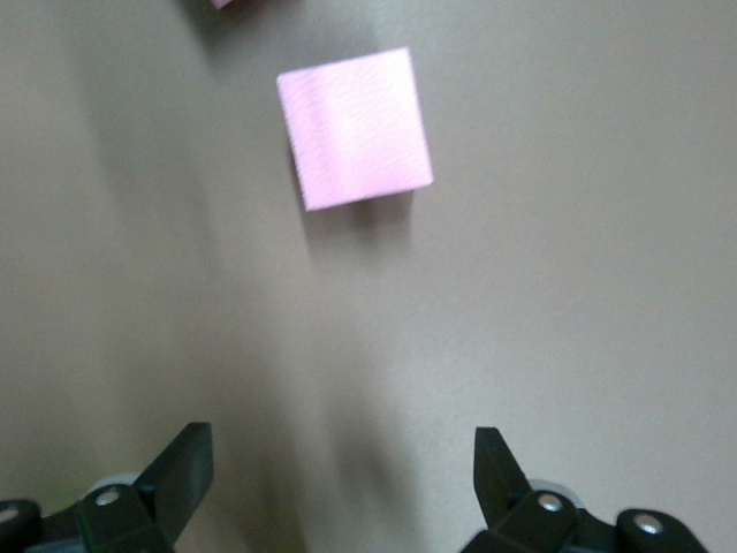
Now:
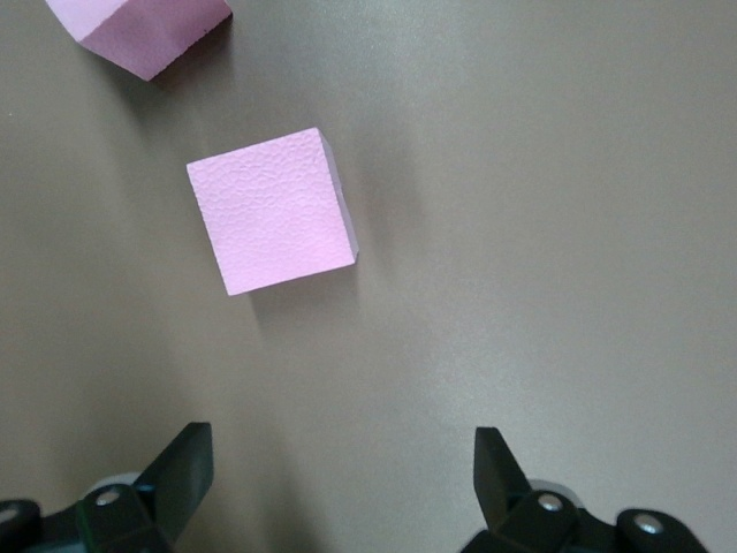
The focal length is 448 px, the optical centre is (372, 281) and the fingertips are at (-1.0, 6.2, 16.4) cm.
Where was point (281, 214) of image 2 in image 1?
[366, 131]
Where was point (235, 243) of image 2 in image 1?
[319, 156]
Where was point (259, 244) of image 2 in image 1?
[343, 159]
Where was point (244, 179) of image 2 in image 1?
[333, 93]
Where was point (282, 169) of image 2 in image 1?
[371, 87]
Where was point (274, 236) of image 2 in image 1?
[358, 151]
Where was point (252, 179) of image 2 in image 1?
[341, 94]
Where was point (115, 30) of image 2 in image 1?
out of view
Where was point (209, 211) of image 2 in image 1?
[296, 123]
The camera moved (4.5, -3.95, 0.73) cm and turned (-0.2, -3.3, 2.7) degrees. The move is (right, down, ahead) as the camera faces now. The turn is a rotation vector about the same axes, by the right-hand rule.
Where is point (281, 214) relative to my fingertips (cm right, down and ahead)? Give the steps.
In image 1: (366, 131)
Lens distortion: small
Without the rotation = (366, 131) rotated by (0.2, 3.3, -2.7) degrees = (385, 129)
Disparity in x = 385 - 281 = 104 px
Pixels from centre = 385 - 372 = 13 px
Depth = (focal length * move right - pixels from centre * move ahead) / disparity = (448 * 4.5 - 13 * 0.73) / 104 = (2016 - 9.49) / 104 = 2006.51 / 104 = 19.3 cm
Right of the camera = (x - centre x) * depth / focal length = (281 - 372) * 19.3 / 448 = -3.9 cm
Down from the camera = (y - centre y) * depth / focal length = (214 - 281) * 19.3 / 448 = -2.9 cm
Offset = (right, down, depth) - fingertips = (-3.9, -2.9, 19.3) - (-1.0, 6.2, 16.4) = (-2.9, -9.1, 2.9) cm
Between the fingers? no
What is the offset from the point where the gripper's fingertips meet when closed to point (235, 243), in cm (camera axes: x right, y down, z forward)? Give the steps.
In image 1: (319, 156)
Lens distortion: small
Without the rotation = (319, 156) rotated by (0.2, 3.3, -2.7) degrees = (339, 157)
Disparity in x = 339 - 235 = 104 px
Pixels from centre = 339 - 372 = -33 px
Depth = (focal length * move right - pixels from centre * move ahead) / disparity = (448 * 4.5 - (-33) * 0.73) / 104 = (2016 - (-24.09)) / 104 = 2040.09 / 104 = 19.6 cm
Right of the camera = (x - centre x) * depth / focal length = (235 - 372) * 19.6 / 448 = -6.0 cm
Down from the camera = (y - centre y) * depth / focal length = (243 - 281) * 19.6 / 448 = -1.7 cm
Offset = (right, down, depth) - fingertips = (-6.0, -1.7, 19.6) - (-1.0, 6.2, 16.4) = (-5.0, -7.9, 3.2) cm
Between the fingers? no
